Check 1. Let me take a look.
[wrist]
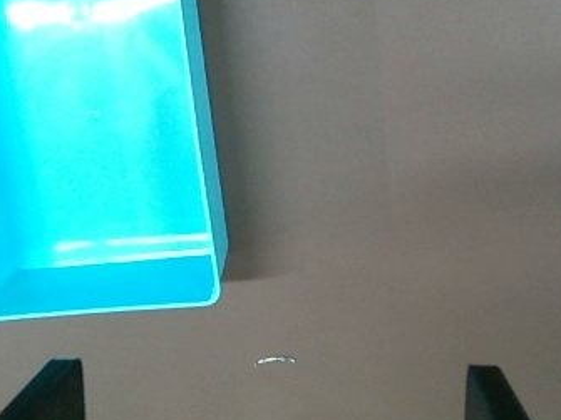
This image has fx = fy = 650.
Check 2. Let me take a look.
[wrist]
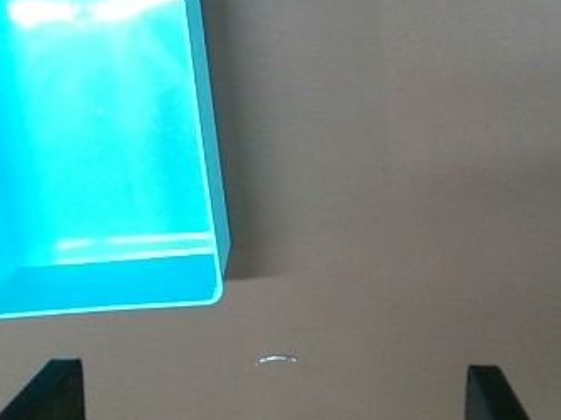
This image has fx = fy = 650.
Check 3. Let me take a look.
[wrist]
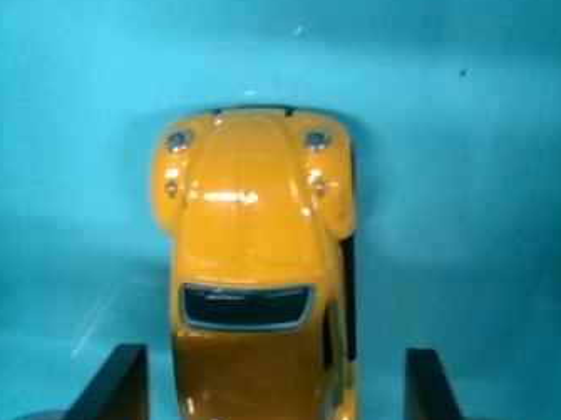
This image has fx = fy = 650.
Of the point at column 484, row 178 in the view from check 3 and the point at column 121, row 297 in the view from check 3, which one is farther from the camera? point at column 121, row 297 in the view from check 3
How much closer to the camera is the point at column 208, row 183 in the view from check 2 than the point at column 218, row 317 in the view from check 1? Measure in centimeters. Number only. 13
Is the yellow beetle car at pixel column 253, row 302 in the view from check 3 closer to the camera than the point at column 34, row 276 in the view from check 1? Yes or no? Yes.
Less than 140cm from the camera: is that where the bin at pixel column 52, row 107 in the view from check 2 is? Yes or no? Yes.
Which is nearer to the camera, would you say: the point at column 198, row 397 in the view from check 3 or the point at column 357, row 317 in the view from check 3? point at column 198, row 397 in the view from check 3
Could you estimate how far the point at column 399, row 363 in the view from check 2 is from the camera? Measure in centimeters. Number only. 68
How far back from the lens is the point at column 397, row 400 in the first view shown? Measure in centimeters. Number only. 69
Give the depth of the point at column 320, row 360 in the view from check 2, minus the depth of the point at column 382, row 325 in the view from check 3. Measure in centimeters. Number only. 50
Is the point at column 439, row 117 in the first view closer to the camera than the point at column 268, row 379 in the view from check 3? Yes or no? No.
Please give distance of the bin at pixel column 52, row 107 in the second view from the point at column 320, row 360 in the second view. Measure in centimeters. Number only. 37
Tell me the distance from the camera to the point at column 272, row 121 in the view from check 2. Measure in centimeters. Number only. 62
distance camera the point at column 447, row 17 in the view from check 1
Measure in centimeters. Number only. 58
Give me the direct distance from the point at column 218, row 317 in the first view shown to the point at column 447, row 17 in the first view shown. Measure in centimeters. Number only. 37
